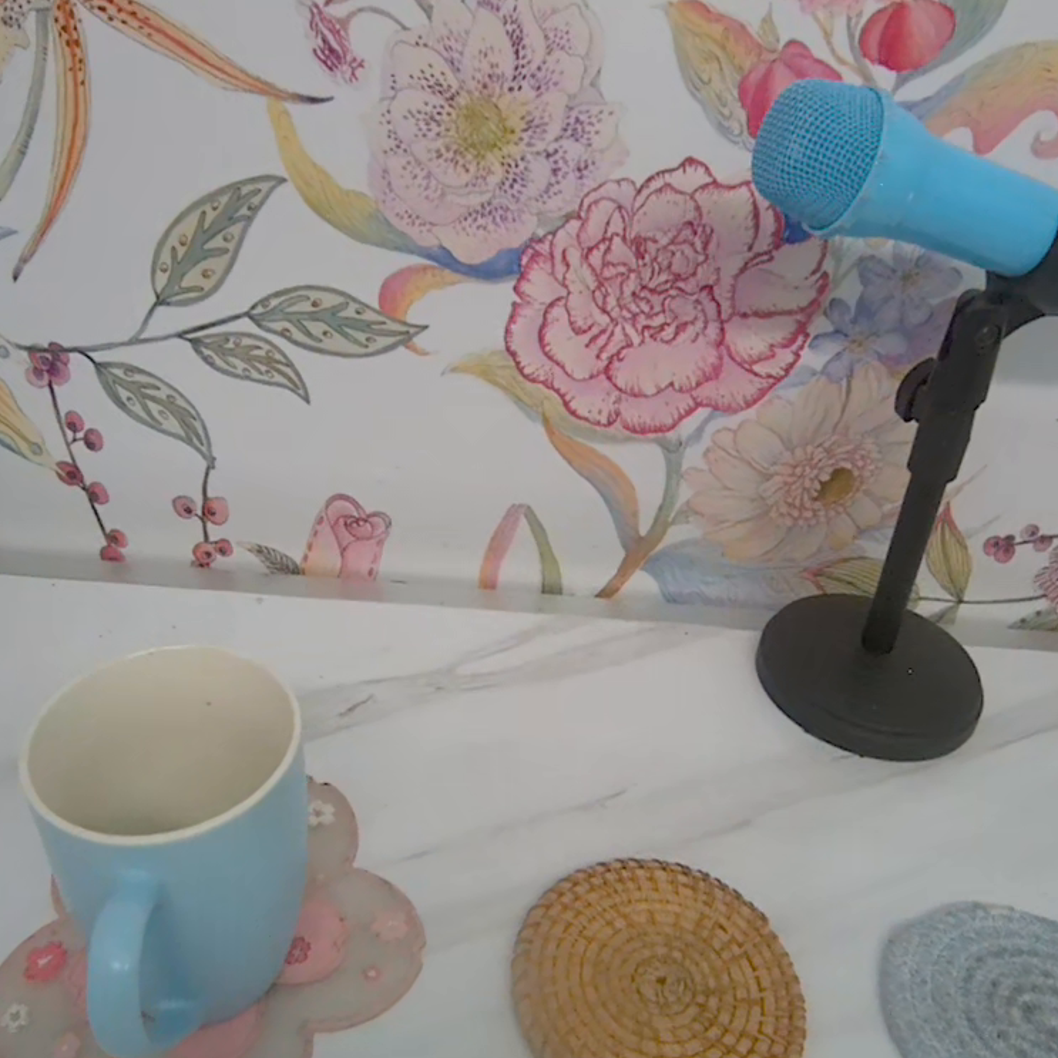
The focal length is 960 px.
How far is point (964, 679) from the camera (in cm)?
48.7
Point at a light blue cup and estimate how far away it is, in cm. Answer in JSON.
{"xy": [163, 773], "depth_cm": 34.2}
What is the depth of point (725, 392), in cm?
51.2
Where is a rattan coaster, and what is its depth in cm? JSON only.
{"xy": [655, 987], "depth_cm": 35.5}
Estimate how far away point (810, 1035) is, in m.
0.347
